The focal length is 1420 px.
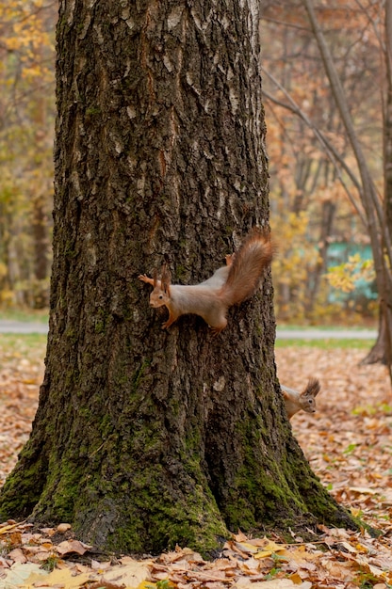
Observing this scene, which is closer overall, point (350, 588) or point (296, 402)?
point (350, 588)

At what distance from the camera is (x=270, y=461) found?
22.4ft

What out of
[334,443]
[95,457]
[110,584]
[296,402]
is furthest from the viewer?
[334,443]

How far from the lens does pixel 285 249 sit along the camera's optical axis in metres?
46.1

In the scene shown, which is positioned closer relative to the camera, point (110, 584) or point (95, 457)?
point (110, 584)

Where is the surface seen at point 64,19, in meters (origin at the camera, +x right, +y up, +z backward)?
(-0.62, 1.30, -6.72)

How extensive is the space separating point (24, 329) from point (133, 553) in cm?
2741

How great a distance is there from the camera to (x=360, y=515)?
783cm

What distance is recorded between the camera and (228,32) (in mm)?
6543

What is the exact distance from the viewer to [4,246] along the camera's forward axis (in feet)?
177

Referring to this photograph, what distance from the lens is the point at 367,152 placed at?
181 ft

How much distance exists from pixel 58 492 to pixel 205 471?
67cm

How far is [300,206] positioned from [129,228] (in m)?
44.9

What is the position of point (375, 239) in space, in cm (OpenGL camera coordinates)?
(174, 53, -1379)

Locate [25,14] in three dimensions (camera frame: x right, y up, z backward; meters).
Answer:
(-2.45, 4.03, -20.47)

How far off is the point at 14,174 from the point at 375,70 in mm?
15478

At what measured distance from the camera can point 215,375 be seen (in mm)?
6555

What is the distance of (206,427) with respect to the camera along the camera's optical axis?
6543 mm

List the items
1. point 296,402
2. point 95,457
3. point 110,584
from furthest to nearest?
1. point 296,402
2. point 95,457
3. point 110,584

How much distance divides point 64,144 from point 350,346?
76.3 ft

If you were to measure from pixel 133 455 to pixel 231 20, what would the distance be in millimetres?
2054

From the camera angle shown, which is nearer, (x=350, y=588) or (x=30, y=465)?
(x=350, y=588)

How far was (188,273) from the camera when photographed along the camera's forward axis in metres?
6.46
